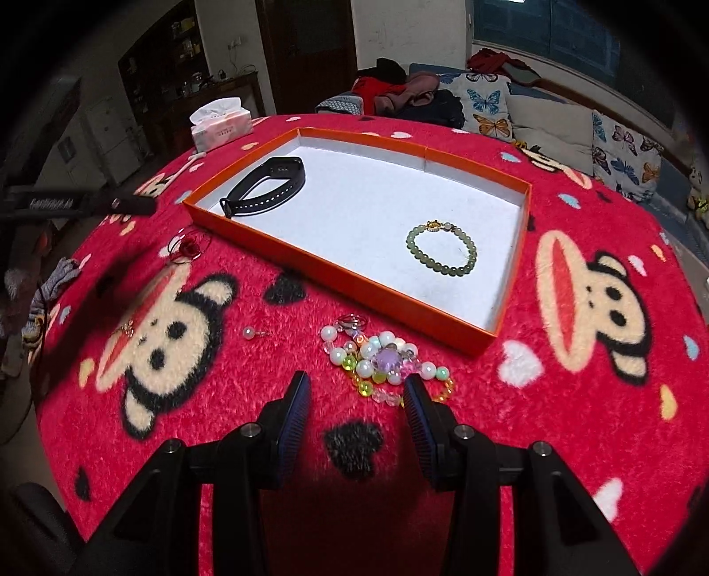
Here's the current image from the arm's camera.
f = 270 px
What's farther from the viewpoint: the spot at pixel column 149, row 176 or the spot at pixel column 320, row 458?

The spot at pixel column 149, row 176

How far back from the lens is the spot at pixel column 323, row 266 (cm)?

16.4 centimeters

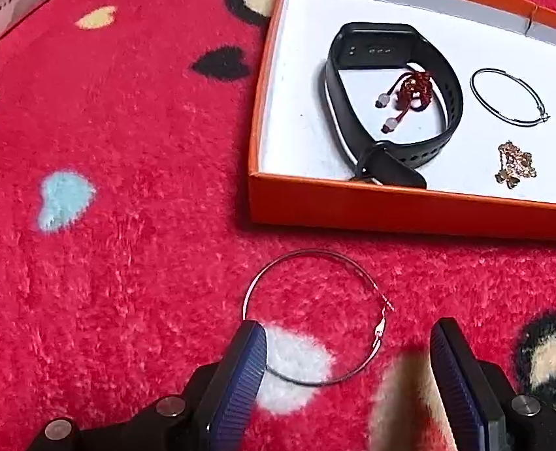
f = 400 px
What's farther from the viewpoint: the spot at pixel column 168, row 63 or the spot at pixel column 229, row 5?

The spot at pixel column 229, row 5

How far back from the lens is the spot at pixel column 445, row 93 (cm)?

18.1 centimeters

